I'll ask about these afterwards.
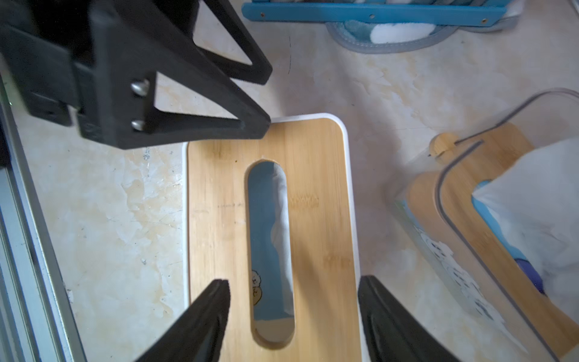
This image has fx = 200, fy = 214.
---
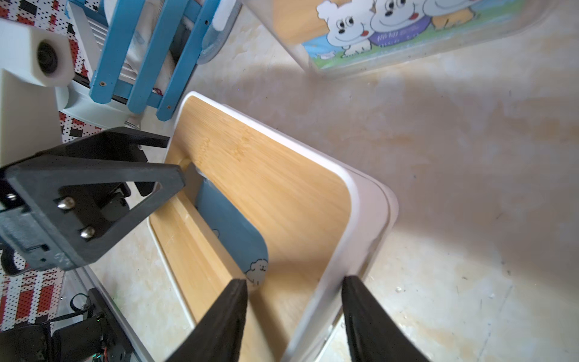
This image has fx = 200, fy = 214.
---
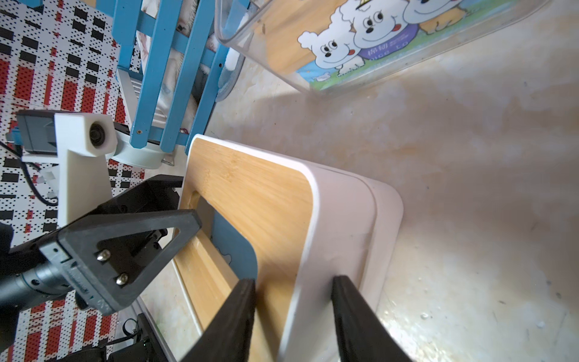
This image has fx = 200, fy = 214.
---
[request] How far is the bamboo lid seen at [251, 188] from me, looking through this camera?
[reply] Approx. 4.4 inches
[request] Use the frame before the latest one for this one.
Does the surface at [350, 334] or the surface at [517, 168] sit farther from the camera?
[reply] The surface at [517, 168]
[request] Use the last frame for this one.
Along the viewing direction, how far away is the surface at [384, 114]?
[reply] Approx. 6.6 inches
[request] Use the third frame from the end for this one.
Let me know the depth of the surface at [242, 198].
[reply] Approx. 5.7 inches
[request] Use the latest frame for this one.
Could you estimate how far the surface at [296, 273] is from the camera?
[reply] Approx. 3.1 inches
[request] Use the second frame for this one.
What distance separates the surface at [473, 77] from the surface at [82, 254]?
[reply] Approx. 11.5 inches
